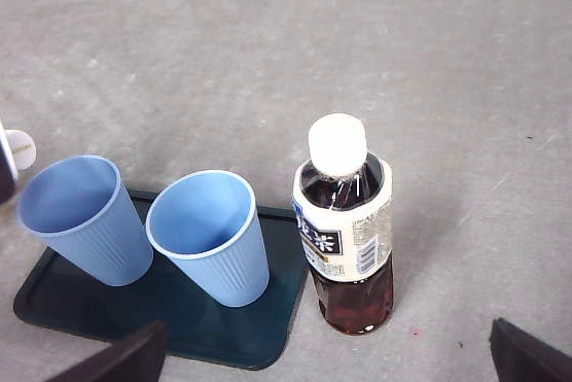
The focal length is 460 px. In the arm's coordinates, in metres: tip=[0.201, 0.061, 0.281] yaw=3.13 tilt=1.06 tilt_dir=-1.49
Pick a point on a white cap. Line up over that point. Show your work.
White cap: pixel (336, 137)
Spot straight below the gripper: below the picture
Error right in the picture ≈ -0.005 m
Error up in the picture ≈ 0.138 m
Picture right, in the arm's axes = (cos(yaw), sin(yaw)) = (cos(3.13), sin(3.13)) = (-1.000, 0.012)
Picture up, in the arm's axes = (-sin(yaw), cos(yaw)) = (-0.012, -1.000)
Move = error right · picture right + error up · picture up = -0.005 · (-1.000, 0.012) + 0.138 · (-0.012, -1.000) = (0.003, -0.138) m
New position = tip + move = (0.201, 0.061) + (0.003, -0.138) = (0.204, -0.077) m
Distance to move = √(0.003² + (-0.138)²) = 0.138 m
Already lined up (within 0.02 m)? 0.138 ≥ 0.02, so no
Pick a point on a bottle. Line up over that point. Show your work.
Bottle: pixel (342, 188)
Spot straight below the gripper: below the picture
Error right in the picture ≈ -0.005 m
Error up in the picture ≈ 0.123 m
Picture right, in the arm's axes = (cos(yaw), sin(yaw)) = (cos(3.13), sin(3.13)) = (-1.000, 0.012)
Picture up, in the arm's axes = (-sin(yaw), cos(yaw)) = (-0.012, -1.000)
Move = error right · picture right + error up · picture up = -0.005 · (-1.000, 0.012) + 0.123 · (-0.012, -1.000) = (0.004, -0.123) m
New position = tip + move = (0.201, 0.061) + (0.004, -0.123) = (0.205, -0.062) m
Distance to move = √(0.004² + (-0.123)²) = 0.123 m
Already lined up (within 0.02 m)? 0.123 ≥ 0.02, so no
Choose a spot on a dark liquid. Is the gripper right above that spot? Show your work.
Dark liquid: pixel (357, 307)
Spot straight below the gripper: below the picture
Error right in the picture ≈ -0.011 m
Error up in the picture ≈ 0.119 m
Picture right, in the arm's axes = (cos(yaw), sin(yaw)) = (cos(3.13), sin(3.13)) = (-1.000, 0.012)
Picture up, in the arm's axes = (-sin(yaw), cos(yaw)) = (-0.012, -1.000)
Move = error right · picture right + error up · picture up = -0.011 · (-1.000, 0.012) + 0.119 · (-0.012, -1.000) = (0.010, -0.119) m
New position = tip + move = (0.201, 0.061) + (0.010, -0.119) = (0.211, -0.058) m
Distance to move = √(0.010² + (-0.119)²) = 0.119 m
Lined up (within 0.02 m)? 0.119 ≥ 0.02, so no
